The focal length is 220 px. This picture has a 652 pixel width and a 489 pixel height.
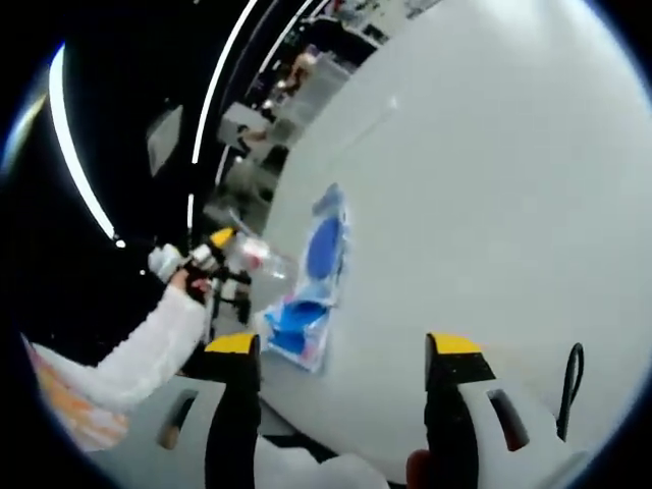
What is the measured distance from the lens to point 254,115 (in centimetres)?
347.9

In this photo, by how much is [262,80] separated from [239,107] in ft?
2.691

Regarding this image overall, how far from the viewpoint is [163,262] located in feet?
1.066

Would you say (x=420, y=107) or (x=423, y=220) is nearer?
(x=423, y=220)

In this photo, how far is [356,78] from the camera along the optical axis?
67.3 cm

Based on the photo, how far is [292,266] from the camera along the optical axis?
457 mm

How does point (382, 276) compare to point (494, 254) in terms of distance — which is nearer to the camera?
point (494, 254)

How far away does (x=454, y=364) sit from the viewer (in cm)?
6.8

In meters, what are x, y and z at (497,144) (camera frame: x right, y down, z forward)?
(0.166, -0.098, 0.161)

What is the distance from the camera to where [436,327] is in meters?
0.166

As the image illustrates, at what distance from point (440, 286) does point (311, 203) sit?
0.408m

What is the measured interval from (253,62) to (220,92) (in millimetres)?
867

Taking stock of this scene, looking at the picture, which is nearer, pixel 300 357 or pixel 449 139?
pixel 449 139

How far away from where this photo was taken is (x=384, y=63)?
0.499 metres

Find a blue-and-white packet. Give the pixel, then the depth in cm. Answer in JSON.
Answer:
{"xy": [310, 280], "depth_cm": 36.5}

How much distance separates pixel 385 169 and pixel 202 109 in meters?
4.532

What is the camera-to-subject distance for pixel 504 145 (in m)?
0.153

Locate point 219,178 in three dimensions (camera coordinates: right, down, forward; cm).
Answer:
(-254.5, -132.1, 408.8)
